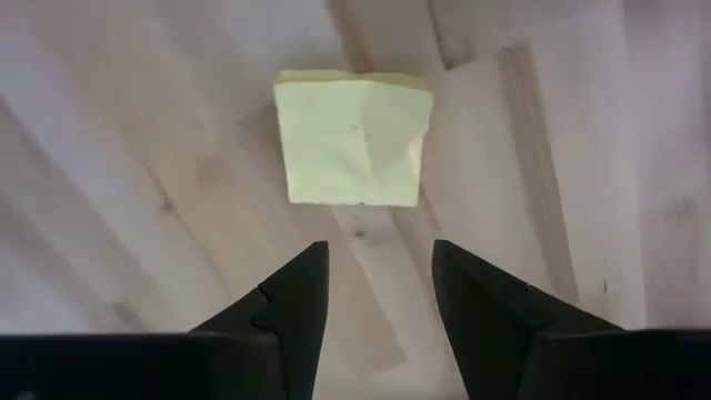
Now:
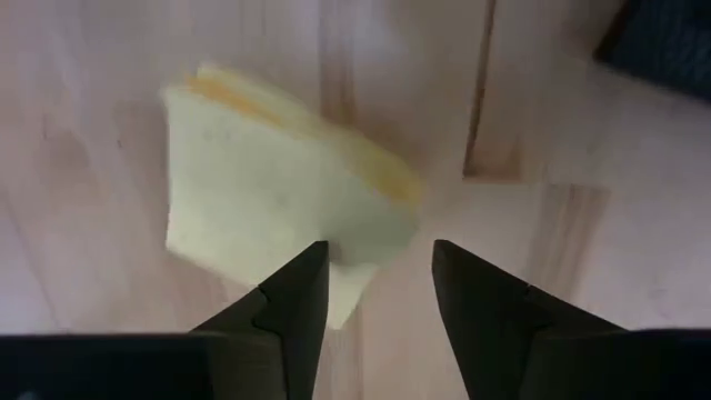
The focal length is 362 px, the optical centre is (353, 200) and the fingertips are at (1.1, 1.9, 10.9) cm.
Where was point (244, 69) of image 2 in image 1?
[297, 66]
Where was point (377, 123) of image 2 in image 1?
[385, 59]
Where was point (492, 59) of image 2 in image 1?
out of view
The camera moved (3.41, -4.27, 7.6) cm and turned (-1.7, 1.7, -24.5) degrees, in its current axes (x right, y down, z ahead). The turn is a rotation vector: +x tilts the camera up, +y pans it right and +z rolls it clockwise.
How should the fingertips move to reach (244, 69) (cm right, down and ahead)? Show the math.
In image 1: (297, 66)
Lens distortion: small
Corrected for the turn = (297, 66) rotated by (1.7, -1.7, 24.5) degrees = (349, 40)
Disparity in x = 349 - 244 = 105 px
Pixels from centre = 349 - 353 = -4 px
Depth = (focal length * move right - pixels from centre * move ahead) / disparity = (362 * 3.41 - (-4) * 7.6) / 105 = (1234.42 - (-30.4)) / 105 = 1264.82 / 105 = 12.0 cm
Right of the camera = (x - centre x) * depth / focal length = (244 - 353) * 12.0 / 362 = -3.6 cm
Down from the camera = (y - centre y) * depth / focal length = (69 - 200) * 12.0 / 362 = -4.3 cm
Offset = (right, down, depth) - fingertips = (-3.6, -4.3, 12.0) - (1.1, 1.9, 10.9) = (-4.7, -6.2, 1.1) cm
Between the fingers? no
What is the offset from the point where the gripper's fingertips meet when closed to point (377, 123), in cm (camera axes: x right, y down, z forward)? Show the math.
In image 1: (385, 59)
Lens distortion: small
Corrected for the turn = (385, 59) rotated by (1.7, -1.7, 24.5) degrees = (433, 71)
Disparity in x = 433 - 377 = 56 px
Pixels from centre = 433 - 353 = 80 px
Depth = (focal length * move right - pixels from centre * move ahead) / disparity = (362 * 3.41 - 80 * 7.6) / 56 = (1234.42 - 608) / 56 = 626.42 / 56 = 11.2 cm
Right of the camera = (x - centre x) * depth / focal length = (377 - 353) * 11.2 / 362 = 0.7 cm
Down from the camera = (y - centre y) * depth / focal length = (123 - 200) * 11.2 / 362 = -2.4 cm
Offset = (right, down, depth) - fingertips = (0.7, -2.4, 11.2) - (1.1, 1.9, 10.9) = (-0.4, -4.3, 0.3) cm
Between the fingers? no
